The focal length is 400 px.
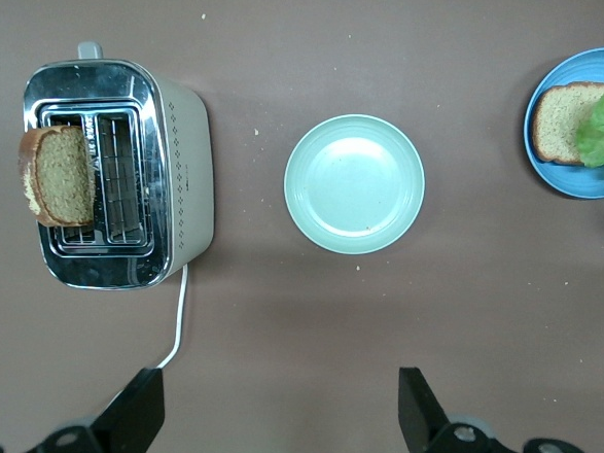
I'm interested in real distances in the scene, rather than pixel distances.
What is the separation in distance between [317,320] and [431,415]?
1.716 ft

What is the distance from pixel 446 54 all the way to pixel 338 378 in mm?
516

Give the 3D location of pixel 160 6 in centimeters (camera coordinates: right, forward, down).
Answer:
(-20.4, 57.0, -31.6)

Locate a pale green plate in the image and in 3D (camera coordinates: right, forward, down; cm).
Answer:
[353,183], at (7.6, 58.3, -6.3)

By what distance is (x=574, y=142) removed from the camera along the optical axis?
53.5cm

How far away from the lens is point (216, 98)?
0.585m

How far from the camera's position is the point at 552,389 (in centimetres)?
62.0

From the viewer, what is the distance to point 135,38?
58.0 cm

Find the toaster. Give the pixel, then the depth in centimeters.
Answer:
[187,170], 48.7 centimeters

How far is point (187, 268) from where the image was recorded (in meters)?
0.631

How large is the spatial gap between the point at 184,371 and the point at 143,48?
506 millimetres

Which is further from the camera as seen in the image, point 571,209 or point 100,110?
point 571,209

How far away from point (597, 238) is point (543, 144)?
6.72 inches

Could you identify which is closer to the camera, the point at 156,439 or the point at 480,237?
the point at 480,237

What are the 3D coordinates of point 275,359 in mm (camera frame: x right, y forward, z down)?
(-43, 645, 215)

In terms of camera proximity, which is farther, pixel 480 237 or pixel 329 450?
pixel 329 450

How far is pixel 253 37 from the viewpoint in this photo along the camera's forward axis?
56.8cm

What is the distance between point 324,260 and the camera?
613mm

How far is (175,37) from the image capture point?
576 mm
